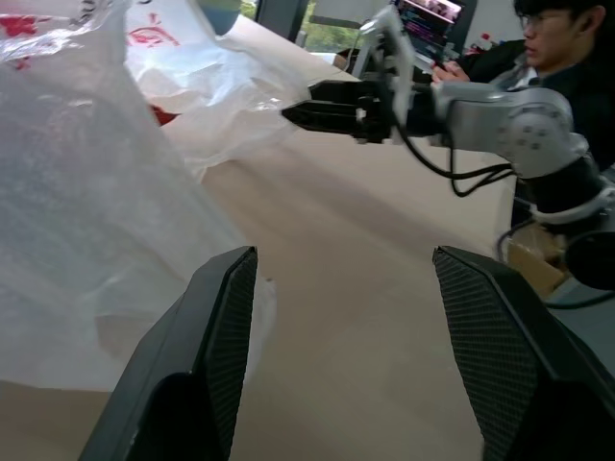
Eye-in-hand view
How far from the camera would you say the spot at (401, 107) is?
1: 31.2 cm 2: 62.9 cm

1

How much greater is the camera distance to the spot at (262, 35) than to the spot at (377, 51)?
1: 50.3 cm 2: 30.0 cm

1

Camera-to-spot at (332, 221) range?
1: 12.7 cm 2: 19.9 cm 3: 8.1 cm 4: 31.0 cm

4

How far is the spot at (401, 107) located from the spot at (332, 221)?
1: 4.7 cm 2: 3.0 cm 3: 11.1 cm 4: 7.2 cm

3

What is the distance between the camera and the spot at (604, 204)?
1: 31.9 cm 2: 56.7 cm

1

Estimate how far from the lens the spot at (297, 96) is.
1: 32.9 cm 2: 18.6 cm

1

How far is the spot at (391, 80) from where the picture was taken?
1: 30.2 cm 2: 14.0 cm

1

